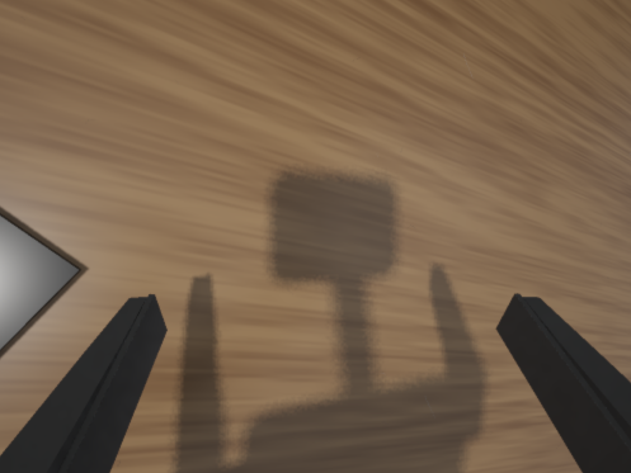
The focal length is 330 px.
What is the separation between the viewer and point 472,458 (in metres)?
0.182

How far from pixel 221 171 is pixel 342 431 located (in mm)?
124

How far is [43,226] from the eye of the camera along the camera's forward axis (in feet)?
0.339

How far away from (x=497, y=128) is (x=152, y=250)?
19.9cm

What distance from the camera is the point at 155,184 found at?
118 mm

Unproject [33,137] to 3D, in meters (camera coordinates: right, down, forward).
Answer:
(-0.089, -0.031, 0.104)

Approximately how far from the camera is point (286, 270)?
0.456ft

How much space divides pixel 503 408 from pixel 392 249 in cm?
12.3

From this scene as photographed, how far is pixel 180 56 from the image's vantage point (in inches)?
4.90

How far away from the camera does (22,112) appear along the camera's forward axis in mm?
103

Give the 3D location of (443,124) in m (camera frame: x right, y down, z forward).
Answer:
(0.069, -0.060, 0.183)

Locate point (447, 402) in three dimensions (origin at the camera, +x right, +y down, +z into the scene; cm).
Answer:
(7.0, 8.8, 17.5)

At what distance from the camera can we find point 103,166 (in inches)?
4.39

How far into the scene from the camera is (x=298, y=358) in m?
0.139

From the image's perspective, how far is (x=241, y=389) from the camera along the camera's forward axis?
128 mm
